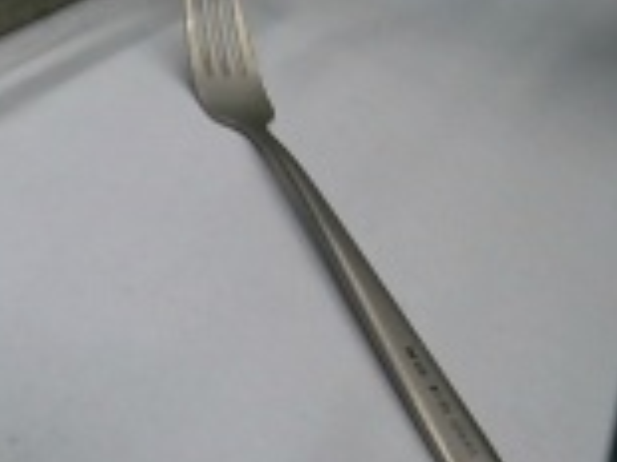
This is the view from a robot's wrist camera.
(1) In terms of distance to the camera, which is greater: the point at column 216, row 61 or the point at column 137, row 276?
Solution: the point at column 216, row 61
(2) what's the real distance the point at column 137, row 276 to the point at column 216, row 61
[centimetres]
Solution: 10.6 cm
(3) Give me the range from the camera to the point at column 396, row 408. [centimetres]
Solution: 20.0 cm
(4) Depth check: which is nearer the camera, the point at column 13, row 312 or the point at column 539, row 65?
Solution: the point at column 13, row 312
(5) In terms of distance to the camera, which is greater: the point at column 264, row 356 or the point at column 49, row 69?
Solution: the point at column 49, row 69
